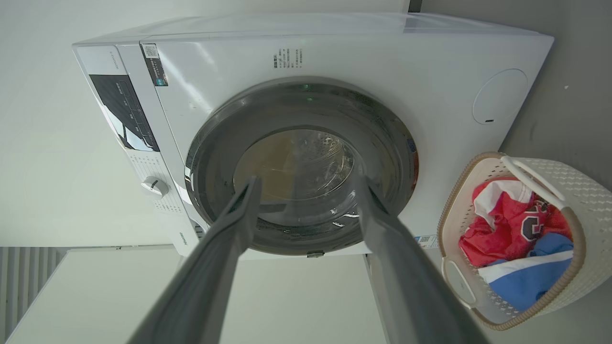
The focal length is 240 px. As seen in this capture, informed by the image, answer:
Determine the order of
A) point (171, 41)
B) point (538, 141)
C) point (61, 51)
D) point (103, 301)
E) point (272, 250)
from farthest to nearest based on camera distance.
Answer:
point (103, 301) > point (61, 51) > point (272, 250) > point (538, 141) > point (171, 41)

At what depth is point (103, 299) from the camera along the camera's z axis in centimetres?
124.9

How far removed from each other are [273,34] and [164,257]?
1600 millimetres

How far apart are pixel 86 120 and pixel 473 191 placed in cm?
140.8

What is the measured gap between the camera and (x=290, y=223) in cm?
64.7

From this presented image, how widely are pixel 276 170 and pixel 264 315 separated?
101.7 centimetres

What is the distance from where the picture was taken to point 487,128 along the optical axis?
48.4 centimetres

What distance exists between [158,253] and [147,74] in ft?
4.862

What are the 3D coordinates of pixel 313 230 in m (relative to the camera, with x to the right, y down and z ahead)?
(0.025, 0.171, 0.641)

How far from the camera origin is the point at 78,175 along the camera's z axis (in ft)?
3.760

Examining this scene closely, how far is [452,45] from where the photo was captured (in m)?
0.383

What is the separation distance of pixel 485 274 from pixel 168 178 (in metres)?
0.691

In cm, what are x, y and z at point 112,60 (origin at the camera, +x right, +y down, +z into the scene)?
(-31.9, -17.8, 38.0)

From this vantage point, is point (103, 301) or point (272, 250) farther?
point (103, 301)

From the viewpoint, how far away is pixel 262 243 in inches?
24.68

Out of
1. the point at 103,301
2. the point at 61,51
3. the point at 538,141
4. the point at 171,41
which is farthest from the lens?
the point at 103,301

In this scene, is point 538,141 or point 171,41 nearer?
point 171,41

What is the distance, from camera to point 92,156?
3.560ft

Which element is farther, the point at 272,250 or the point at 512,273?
the point at 272,250

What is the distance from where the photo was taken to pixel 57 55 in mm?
821

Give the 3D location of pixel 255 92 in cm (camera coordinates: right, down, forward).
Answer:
(-7.6, -11.8, 36.5)

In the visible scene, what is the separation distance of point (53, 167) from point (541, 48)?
5.956ft

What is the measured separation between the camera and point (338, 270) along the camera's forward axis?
4.661ft
